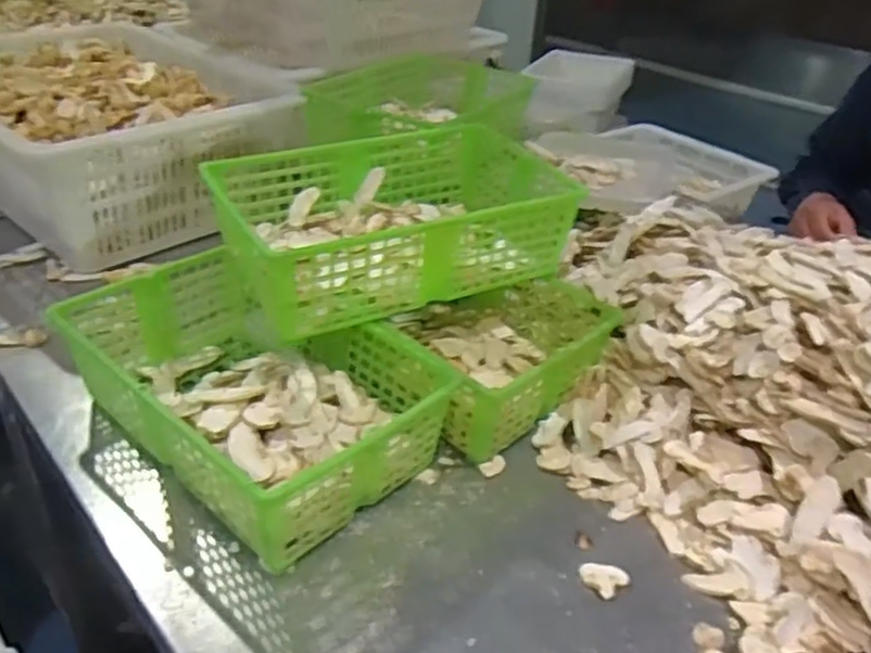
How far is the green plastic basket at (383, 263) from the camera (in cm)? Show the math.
Endpoints: (227, 246), (586, 192)
Physical size ≈ 38.0 cm
Size in the image = sqrt((586 - 227)^2 + (246 - 192)^2) = 363 px
Focal length ≈ 740 px
Distance from the camera = focal length * physical size / size in the image = 740 * 38.0 / 363 = 77.5 cm
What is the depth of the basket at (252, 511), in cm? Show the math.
Endpoints: (97, 288), (345, 525)
Physical size ≈ 32.8 cm
Size in the image = sqrt((345 - 97)^2 + (525 - 288)^2) = 343 px
Distance from the camera = focal length * physical size / size in the image = 740 * 32.8 / 343 = 70.8 cm
